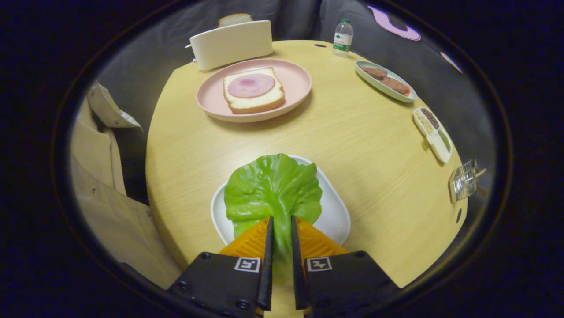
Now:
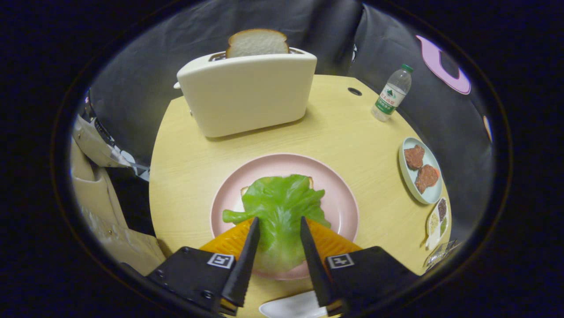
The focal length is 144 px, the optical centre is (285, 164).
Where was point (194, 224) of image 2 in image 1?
[186, 111]
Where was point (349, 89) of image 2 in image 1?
[315, 45]
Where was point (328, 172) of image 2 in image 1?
[284, 65]
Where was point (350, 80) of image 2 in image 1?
[318, 42]
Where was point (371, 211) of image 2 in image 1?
[332, 92]
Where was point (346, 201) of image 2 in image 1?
[300, 77]
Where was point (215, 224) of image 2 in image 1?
[203, 96]
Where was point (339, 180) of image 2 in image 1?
[292, 67]
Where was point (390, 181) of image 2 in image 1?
[349, 81]
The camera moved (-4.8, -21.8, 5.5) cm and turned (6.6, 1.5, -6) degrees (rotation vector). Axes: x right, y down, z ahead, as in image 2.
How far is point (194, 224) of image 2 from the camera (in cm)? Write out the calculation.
Match in image 1: (186, 111)
Lens distortion: too large to triangulate
Depth by eye ≈ 17.0 cm
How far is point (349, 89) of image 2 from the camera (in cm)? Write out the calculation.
Match in image 1: (315, 45)
Lens distortion: too large to triangulate
Depth by eye ≈ 40.7 cm
